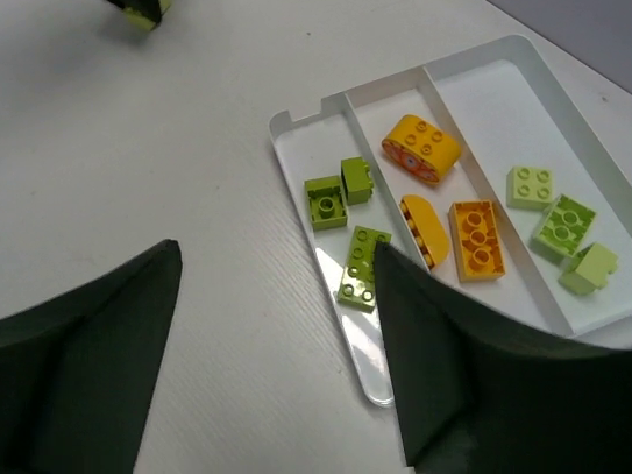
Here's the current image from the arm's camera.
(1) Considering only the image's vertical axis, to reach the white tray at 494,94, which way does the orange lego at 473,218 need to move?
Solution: up
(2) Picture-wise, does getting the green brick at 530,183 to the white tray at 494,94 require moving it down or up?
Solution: up
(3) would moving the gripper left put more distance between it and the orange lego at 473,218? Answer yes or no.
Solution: yes
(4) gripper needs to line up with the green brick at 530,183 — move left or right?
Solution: right
